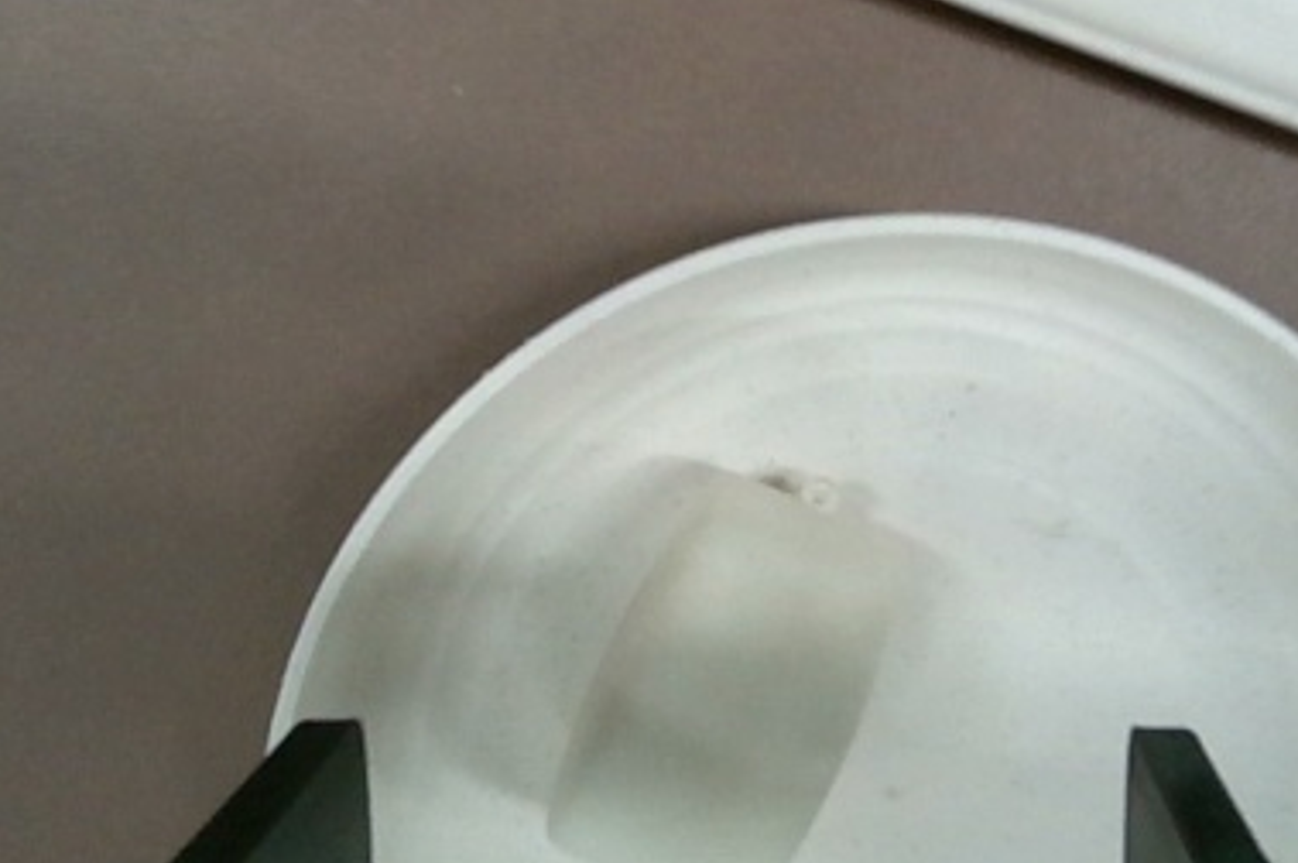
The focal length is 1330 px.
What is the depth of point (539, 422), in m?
0.20
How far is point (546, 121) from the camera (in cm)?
21.2
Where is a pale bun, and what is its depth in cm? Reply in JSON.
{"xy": [738, 690], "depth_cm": 21.0}
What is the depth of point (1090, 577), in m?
0.22
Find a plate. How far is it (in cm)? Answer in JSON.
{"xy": [1196, 498], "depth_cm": 21.9}
